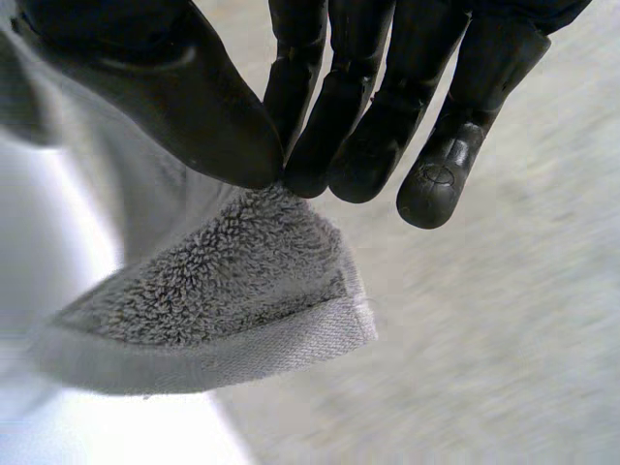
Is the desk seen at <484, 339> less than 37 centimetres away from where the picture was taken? Nope.
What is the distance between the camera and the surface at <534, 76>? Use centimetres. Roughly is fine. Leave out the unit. 58
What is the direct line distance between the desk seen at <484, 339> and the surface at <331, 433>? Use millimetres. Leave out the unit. 264
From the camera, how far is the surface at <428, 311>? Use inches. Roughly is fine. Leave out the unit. 22
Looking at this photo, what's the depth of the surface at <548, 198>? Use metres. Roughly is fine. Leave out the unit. 0.55
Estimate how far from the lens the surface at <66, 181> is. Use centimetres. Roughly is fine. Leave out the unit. 62
